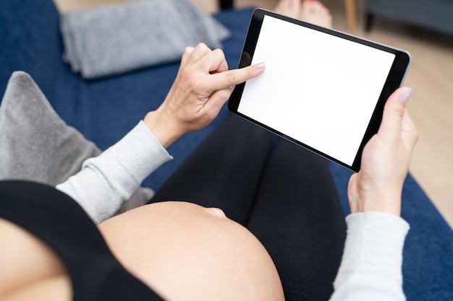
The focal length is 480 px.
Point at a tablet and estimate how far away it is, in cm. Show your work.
Position in the image: (318, 85)
Edge pixels: (241, 58), (381, 110)
Apparent span = sqrt((381 - 241)^2 + (110 - 58)^2) = 149 px
True span: about 22.0 cm
Depth = focal length * true span / apparent span = 480 * 22.0 / 149 = 70.9 cm
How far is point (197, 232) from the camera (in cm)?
59.2
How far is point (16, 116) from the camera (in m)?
0.740
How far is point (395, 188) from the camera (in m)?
0.584
